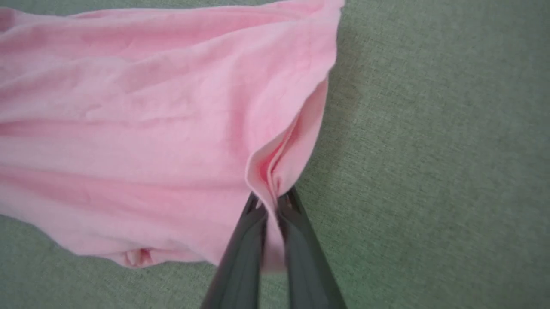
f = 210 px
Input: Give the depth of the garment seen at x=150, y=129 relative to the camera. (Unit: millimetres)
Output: Around 127 mm
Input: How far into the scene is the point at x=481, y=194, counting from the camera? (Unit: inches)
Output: Around 4.6 in
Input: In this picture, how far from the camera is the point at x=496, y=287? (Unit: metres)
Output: Around 0.105 m
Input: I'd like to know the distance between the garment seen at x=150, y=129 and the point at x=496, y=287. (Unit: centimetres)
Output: Around 21.4 cm
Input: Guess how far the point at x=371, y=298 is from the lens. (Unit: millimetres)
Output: Around 108 mm
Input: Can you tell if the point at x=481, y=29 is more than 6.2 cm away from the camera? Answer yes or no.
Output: Yes
